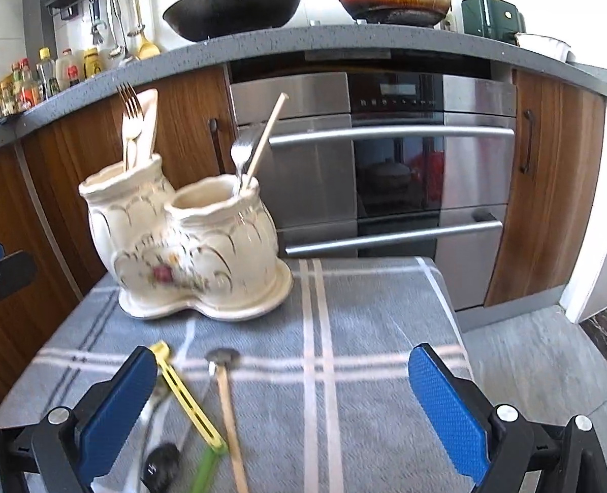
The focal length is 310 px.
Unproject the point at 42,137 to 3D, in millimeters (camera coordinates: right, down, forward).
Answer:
(-518, -232, 437)

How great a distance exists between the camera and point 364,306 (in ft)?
0.928

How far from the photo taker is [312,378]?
221mm

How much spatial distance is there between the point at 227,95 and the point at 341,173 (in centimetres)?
24.8

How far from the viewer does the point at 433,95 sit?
507mm

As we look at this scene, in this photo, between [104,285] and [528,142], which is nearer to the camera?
[104,285]

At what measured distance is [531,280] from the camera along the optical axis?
2.537 ft

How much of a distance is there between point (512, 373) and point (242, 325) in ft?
2.726

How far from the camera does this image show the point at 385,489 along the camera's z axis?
138 millimetres

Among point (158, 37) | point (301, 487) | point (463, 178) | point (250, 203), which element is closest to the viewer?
point (301, 487)

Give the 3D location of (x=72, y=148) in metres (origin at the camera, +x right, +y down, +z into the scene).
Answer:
(-0.443, -0.201, 0.465)

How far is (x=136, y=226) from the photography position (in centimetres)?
23.0

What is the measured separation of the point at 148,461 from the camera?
154 millimetres

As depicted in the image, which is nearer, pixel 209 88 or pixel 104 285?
pixel 104 285

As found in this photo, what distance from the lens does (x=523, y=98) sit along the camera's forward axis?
0.507 metres

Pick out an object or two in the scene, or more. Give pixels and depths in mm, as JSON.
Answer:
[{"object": "wooden-handled spoon", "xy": [233, 438], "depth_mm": 178}, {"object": "steel oven", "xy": [385, 159], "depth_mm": 564}, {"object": "yellow-green utensil", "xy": [187, 408], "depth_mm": 193}, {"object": "cream double-pot ceramic holder", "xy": [182, 245], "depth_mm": 233}, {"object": "black spoon", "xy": [162, 464], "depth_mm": 155}, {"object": "tiled floor", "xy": [538, 352], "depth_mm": 727}]

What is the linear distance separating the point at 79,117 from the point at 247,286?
1.638 ft

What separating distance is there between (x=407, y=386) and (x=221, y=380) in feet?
0.466
